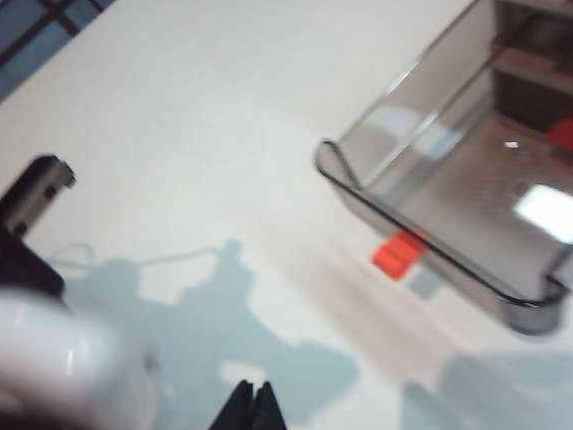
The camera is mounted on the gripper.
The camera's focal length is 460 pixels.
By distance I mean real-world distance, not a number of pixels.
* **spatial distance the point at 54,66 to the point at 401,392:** 66.9 centimetres.
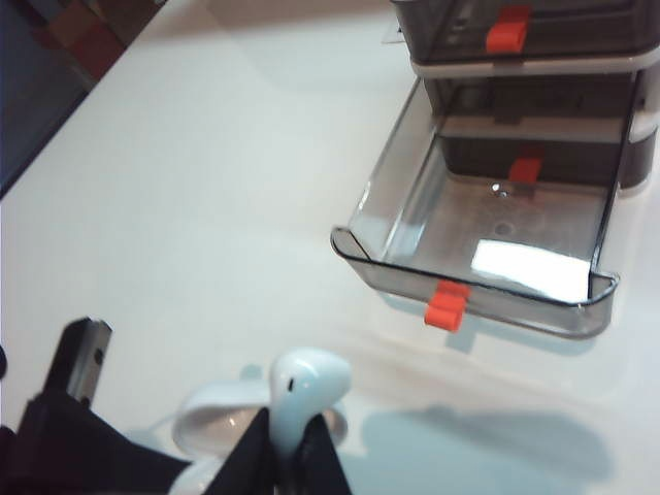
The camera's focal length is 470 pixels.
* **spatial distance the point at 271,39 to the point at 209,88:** 9.9 centimetres.
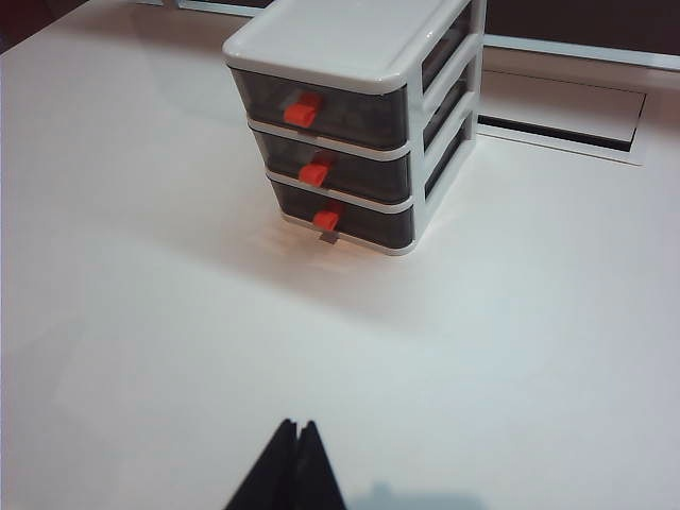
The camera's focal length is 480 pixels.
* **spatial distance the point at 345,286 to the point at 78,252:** 25.5 centimetres.
